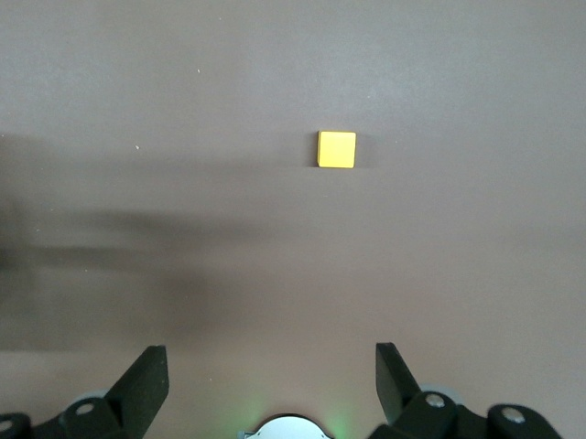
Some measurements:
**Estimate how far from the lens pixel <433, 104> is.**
About 53.2 cm.

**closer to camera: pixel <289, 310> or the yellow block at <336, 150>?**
The yellow block at <336, 150>.

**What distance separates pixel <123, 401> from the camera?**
About 11.4 cm.

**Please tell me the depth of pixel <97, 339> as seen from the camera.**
About 65.5 cm.

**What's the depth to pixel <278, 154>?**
About 55.6 cm.

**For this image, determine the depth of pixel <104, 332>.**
About 65.0 cm.

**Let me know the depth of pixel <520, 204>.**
About 57.4 cm.

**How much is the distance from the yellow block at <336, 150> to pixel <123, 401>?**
About 45.4 cm.

